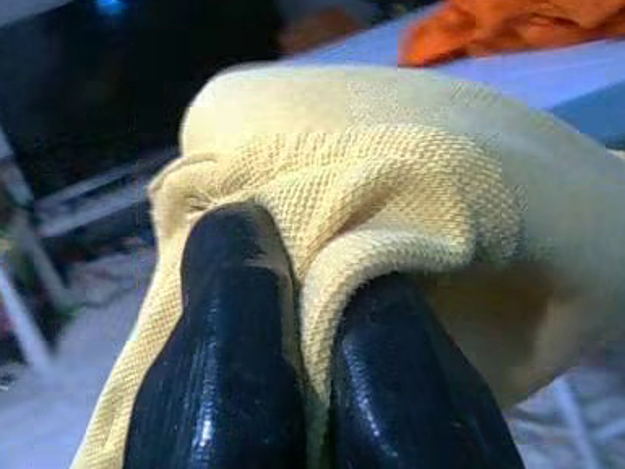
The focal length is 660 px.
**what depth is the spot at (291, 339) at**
0.064 m

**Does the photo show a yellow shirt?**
yes

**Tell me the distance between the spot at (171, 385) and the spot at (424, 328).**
0.025 m

